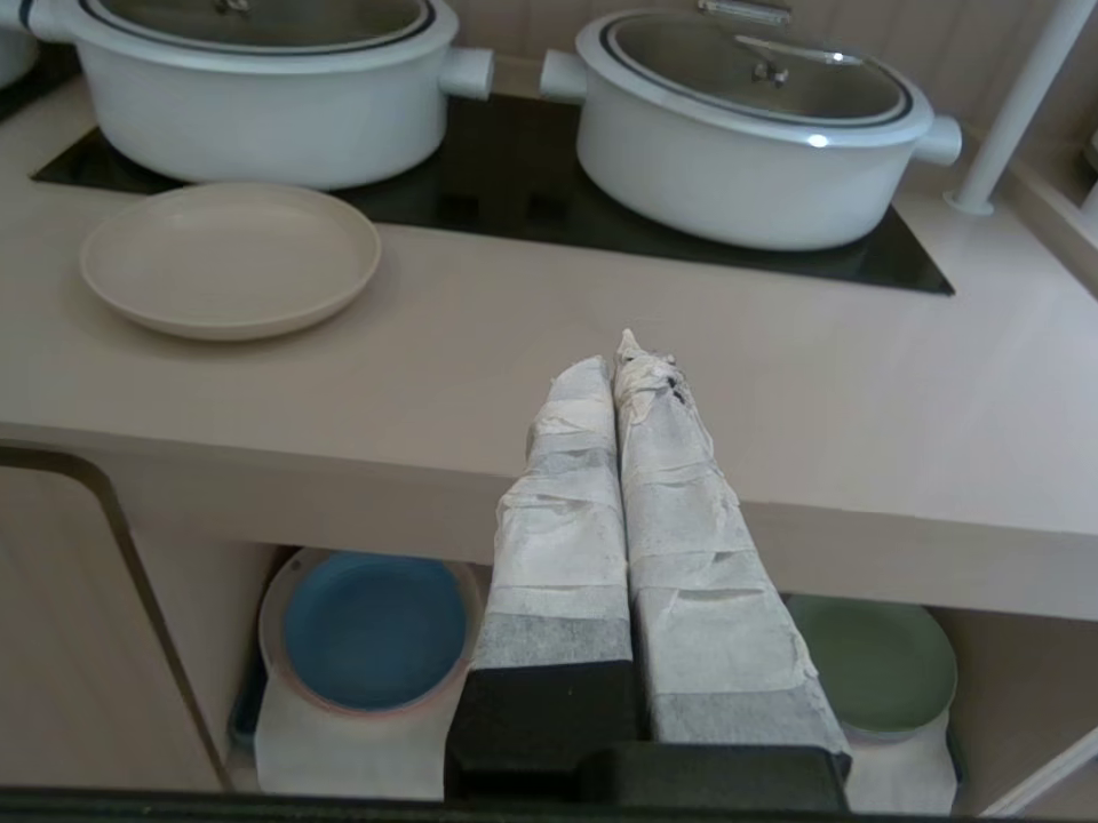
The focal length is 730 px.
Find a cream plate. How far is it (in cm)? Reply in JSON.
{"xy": [231, 261], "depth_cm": 52.8}
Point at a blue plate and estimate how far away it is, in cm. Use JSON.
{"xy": [373, 613], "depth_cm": 79.1}
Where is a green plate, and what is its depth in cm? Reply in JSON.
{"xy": [882, 649], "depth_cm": 82.3}
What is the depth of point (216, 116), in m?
0.551
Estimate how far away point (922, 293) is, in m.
0.625
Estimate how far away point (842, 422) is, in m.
0.486
